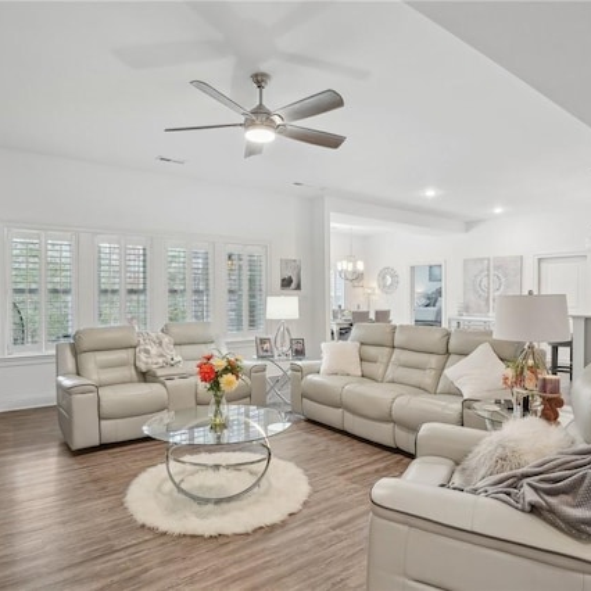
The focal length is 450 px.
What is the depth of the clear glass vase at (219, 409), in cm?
315.4
